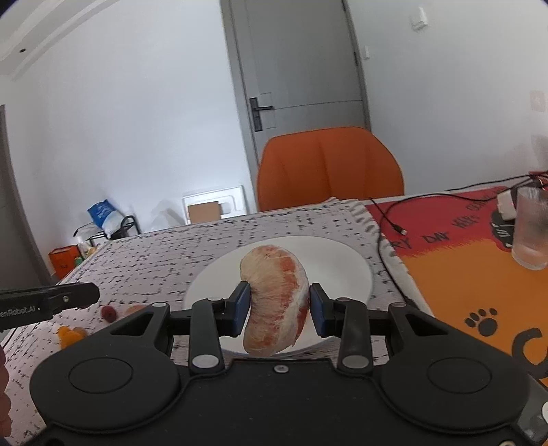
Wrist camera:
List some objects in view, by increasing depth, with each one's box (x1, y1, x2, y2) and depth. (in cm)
1. dark red fruit: [101, 305, 117, 323], 28.5 cm
2. white plate: [185, 236, 373, 355], 29.4 cm
3. orange chair: [258, 127, 404, 211], 82.6 cm
4. gray door: [231, 0, 368, 160], 147.7 cm
5. blue plastic bag: [88, 200, 123, 238], 168.1 cm
6. brown cardboard box: [188, 201, 221, 224], 181.3 cm

